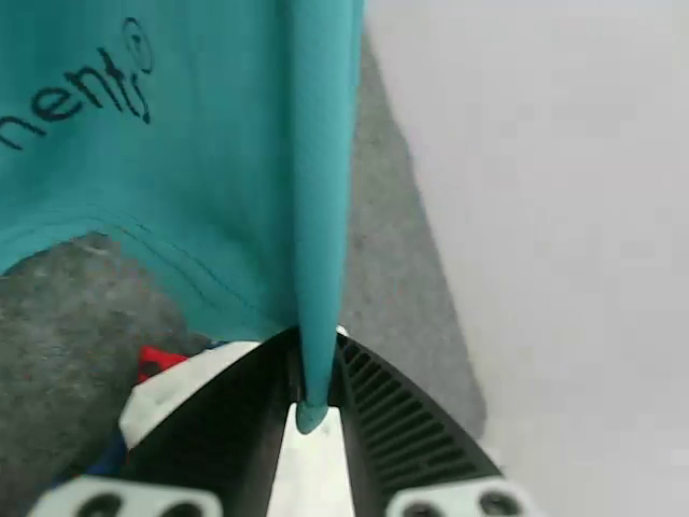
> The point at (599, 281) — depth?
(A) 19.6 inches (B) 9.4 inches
A
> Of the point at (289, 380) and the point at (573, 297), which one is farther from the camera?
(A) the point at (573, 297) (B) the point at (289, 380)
A
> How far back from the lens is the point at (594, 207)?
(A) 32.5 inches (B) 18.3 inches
B
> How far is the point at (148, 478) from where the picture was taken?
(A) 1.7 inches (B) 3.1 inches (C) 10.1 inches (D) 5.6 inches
B
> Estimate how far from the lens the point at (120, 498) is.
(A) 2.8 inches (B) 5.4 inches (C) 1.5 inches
A
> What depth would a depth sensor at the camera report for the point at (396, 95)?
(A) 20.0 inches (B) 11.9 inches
A
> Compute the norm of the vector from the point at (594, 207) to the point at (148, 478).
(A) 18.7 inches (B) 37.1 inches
A
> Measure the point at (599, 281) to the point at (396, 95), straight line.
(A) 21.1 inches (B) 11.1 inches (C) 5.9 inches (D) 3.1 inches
B
